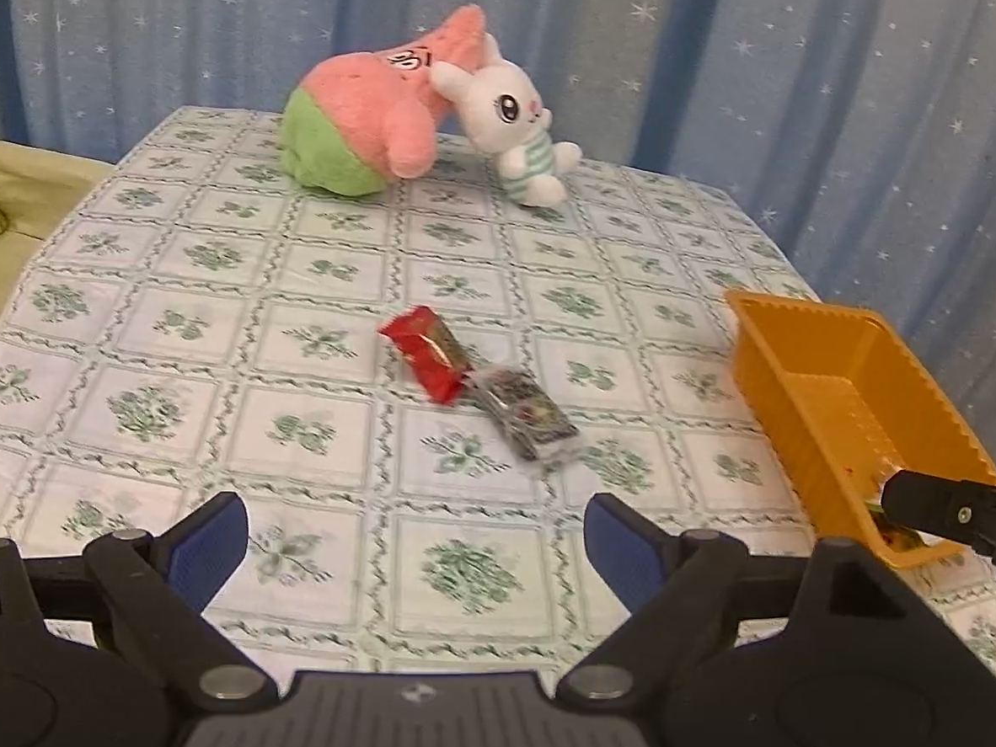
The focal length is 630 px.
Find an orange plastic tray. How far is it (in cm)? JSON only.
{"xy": [848, 411], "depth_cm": 46.9}
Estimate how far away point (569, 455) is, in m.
0.377
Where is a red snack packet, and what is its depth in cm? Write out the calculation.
Location: (431, 350)
Edges: (402, 315), (460, 389)
Size in the image = sqrt((460 - 402)^2 + (389 - 315)^2) = 94 px
Actual size ≈ 6.2 cm
Distance from the camera = focal length * actual size / size in the image = 630 * 6.2 / 94 = 41.6 cm
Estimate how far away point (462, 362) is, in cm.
41.4
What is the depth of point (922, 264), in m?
0.772
